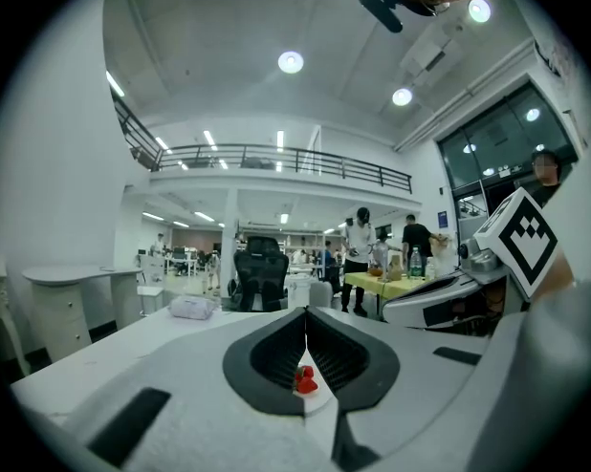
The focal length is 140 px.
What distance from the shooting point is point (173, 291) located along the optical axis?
127.71 inches

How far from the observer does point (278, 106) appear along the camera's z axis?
3556 mm

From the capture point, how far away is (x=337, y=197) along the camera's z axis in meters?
3.368

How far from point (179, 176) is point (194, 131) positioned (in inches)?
141.00

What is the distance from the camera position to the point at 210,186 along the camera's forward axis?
296.2 cm

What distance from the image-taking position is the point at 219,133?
480.9cm

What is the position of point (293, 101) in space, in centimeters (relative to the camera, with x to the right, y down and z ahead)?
(-11.3, -418.8, 354.4)

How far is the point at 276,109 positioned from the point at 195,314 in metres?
5.227

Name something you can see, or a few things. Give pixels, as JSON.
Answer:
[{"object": "red fruit", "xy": [305, 378]}]

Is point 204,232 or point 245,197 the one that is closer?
point 245,197

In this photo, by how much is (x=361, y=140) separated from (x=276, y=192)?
3.519m

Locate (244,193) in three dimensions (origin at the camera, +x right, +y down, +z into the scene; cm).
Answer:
(-125.2, -103.9, 336.6)

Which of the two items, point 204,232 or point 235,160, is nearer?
point 235,160

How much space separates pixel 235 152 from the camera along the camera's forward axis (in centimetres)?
341.0

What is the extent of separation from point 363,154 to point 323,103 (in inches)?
83.76

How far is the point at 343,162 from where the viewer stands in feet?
12.148

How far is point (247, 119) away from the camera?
14.149 feet

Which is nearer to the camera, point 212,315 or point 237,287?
point 212,315
